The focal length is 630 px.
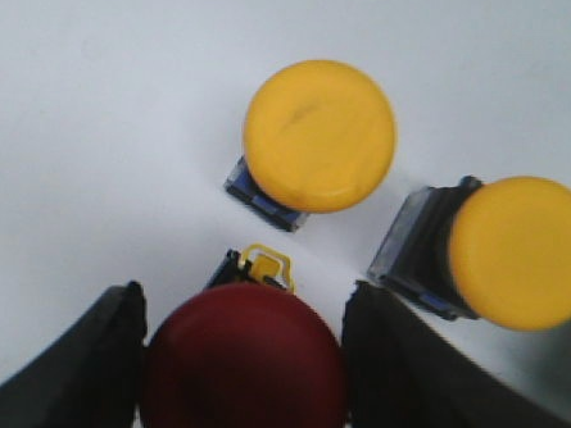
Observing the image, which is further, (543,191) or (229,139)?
(229,139)

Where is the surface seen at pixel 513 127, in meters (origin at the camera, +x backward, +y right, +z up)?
(-0.243, 0.086, 0.033)

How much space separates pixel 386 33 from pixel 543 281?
4.64 inches

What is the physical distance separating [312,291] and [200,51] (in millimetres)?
97

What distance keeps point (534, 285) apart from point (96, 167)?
14.6 centimetres

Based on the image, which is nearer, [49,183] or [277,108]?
[277,108]

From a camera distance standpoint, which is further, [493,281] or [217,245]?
[217,245]

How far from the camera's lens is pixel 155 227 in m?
0.223

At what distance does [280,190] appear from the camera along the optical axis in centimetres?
15.5

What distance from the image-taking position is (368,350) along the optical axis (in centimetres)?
11.4

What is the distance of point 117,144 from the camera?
0.731 ft

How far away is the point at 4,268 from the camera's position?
0.215 m

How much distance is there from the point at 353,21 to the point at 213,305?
6.16 inches

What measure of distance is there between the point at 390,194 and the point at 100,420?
162 millimetres

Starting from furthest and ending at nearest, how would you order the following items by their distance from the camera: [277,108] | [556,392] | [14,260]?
1. [556,392]
2. [14,260]
3. [277,108]

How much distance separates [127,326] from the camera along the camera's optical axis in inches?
4.42

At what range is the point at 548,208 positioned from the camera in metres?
0.162

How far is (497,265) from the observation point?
0.522ft

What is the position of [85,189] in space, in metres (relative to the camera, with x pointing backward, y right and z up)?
(-0.220, -0.071, 0.009)

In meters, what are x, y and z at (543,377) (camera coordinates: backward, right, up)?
(-0.236, 0.092, -0.058)

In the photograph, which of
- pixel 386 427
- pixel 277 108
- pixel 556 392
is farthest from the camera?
pixel 556 392

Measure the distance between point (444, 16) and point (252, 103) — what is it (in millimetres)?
119

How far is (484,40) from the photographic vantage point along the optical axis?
243mm
